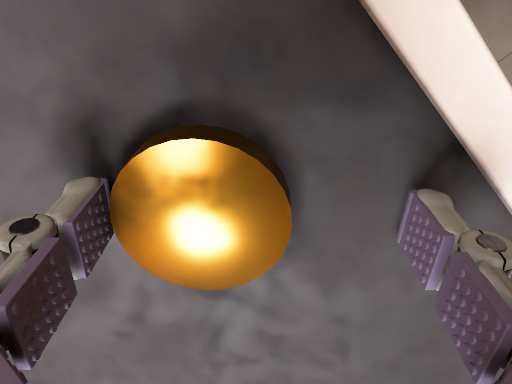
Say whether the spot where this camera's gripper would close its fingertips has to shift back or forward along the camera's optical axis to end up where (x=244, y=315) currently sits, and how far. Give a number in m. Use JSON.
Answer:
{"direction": "forward", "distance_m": 0.033}

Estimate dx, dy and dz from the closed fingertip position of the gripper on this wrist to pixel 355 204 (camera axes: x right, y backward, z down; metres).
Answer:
(0.036, -0.001, -0.001)

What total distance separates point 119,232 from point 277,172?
2.36 inches

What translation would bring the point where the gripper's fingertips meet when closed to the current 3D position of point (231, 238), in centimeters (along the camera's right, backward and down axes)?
(-0.9, 1.5, 0.9)

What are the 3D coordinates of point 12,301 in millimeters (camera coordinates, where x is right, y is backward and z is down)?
(-54, -85, 24)

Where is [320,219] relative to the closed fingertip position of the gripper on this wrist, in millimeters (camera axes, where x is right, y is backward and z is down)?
(24, -5, 4)

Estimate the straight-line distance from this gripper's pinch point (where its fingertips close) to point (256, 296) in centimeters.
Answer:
4.8

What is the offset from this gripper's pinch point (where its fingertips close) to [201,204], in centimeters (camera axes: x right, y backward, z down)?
(-1.8, 2.1, -0.2)

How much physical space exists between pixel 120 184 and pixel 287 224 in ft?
0.189

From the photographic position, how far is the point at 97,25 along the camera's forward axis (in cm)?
11.3

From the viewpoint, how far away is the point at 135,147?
0.132m

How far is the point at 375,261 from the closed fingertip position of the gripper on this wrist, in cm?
5.5

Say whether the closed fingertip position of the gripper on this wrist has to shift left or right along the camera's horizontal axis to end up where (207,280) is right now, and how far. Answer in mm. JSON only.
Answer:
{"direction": "left", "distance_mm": 19}

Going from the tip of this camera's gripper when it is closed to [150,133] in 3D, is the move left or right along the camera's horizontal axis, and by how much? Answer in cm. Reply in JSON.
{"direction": "left", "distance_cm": 3.7}

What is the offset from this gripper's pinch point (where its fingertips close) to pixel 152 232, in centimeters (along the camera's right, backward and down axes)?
(-3.5, 1.5, 0.7)

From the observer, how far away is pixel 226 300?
169mm

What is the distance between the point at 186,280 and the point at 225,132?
5.7 centimetres

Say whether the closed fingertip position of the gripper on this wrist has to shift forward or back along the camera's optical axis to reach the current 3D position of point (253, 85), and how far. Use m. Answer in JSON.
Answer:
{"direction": "back", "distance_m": 0.020}

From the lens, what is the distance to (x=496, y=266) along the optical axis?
0.331 feet

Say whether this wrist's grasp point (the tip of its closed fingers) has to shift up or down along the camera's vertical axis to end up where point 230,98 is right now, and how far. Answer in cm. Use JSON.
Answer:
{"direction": "up", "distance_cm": 3.6}
